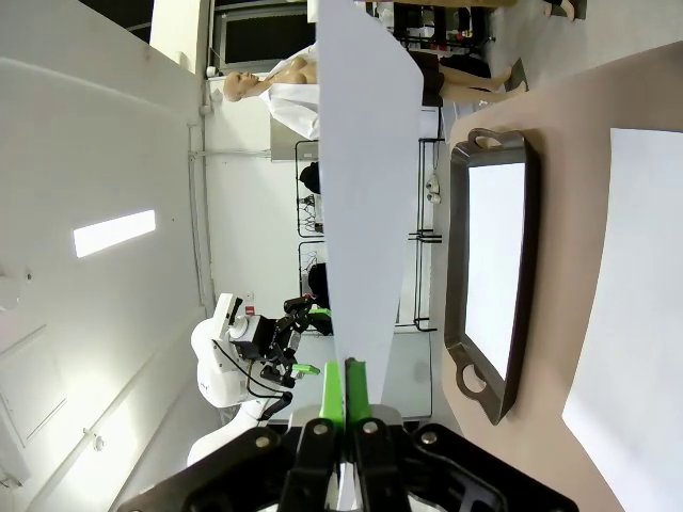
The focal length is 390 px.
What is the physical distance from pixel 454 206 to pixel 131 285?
271.0 cm

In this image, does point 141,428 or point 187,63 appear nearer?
point 141,428

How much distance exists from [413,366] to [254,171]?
122.25 inches

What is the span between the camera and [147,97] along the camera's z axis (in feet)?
9.024

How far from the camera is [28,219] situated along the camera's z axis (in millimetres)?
1480

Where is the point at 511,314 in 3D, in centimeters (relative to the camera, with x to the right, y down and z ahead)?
(22.7, 6.2, 48.5)

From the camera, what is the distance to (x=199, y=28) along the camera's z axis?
355.0 centimetres

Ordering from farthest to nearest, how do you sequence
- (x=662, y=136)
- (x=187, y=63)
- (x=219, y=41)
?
(x=219, y=41)
(x=187, y=63)
(x=662, y=136)

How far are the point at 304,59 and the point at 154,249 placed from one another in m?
2.096

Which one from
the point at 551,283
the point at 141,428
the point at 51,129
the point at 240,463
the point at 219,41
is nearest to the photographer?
the point at 240,463

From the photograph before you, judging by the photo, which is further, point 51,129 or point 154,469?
point 154,469

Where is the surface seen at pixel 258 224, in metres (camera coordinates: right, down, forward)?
(-0.977, -0.503, 4.356)

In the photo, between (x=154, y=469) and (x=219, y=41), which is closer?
(x=154, y=469)

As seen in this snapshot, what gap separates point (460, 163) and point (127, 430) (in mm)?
2767

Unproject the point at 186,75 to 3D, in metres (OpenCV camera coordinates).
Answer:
(-1.678, -2.059, 3.517)

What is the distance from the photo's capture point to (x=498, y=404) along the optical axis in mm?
510

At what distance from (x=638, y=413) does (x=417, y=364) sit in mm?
4786

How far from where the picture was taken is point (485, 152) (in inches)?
21.66

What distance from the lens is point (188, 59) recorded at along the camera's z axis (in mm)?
3594

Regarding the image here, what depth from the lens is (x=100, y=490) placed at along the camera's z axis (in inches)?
70.26

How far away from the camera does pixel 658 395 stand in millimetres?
208

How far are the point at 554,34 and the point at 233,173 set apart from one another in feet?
11.710

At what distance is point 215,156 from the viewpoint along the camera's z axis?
4116 mm
